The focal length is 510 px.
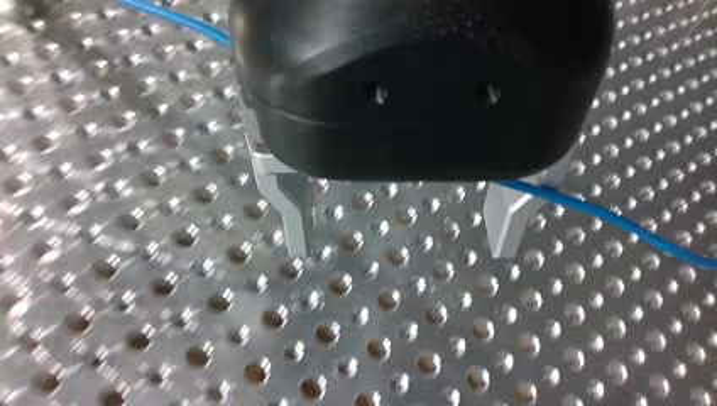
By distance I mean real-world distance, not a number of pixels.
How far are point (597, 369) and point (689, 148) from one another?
6.10 inches

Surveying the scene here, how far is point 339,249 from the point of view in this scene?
0.205 metres

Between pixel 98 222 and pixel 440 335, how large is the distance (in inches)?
5.26

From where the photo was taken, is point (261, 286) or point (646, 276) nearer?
point (261, 286)

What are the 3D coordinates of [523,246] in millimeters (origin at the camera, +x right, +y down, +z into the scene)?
(71, 12, 229)

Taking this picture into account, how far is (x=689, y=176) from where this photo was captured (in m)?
0.279

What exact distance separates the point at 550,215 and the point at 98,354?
194mm

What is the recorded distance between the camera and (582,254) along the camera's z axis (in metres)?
0.236

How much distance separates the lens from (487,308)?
0.692 ft

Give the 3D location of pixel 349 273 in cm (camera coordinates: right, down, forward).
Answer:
(-0.6, 2.1, 20.2)

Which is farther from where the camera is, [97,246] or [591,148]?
[591,148]

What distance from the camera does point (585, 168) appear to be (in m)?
0.261

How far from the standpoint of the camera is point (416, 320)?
201 mm

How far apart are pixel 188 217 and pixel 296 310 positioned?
0.054m

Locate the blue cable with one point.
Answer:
(624,227)

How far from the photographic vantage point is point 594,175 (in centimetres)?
26.1

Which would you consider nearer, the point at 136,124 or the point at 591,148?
the point at 136,124

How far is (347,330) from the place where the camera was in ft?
0.629
